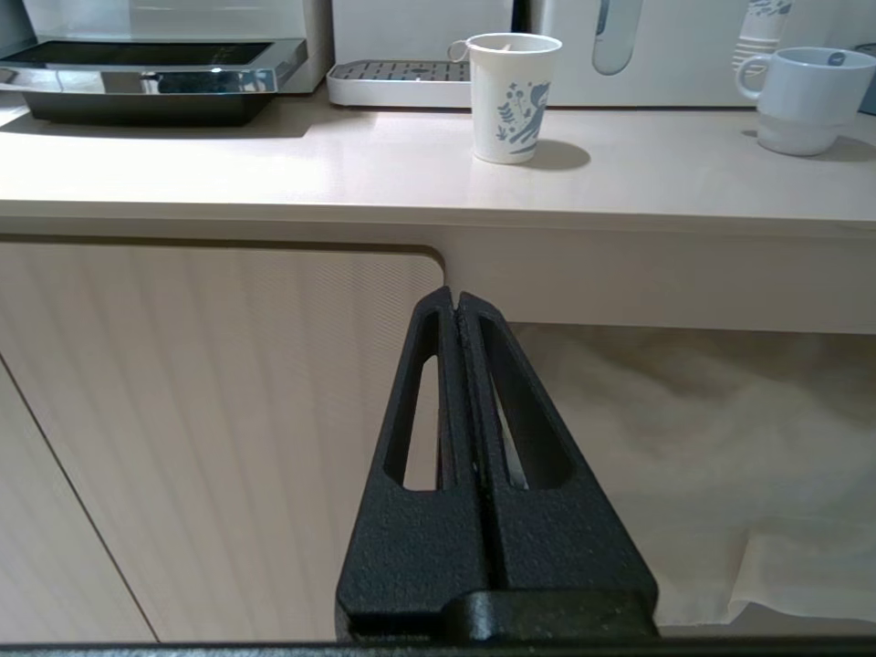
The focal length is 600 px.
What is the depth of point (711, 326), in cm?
49.5
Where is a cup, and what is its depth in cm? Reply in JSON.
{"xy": [818, 78], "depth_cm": 47.9}
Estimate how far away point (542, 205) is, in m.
0.44
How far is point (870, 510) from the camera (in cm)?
71.3
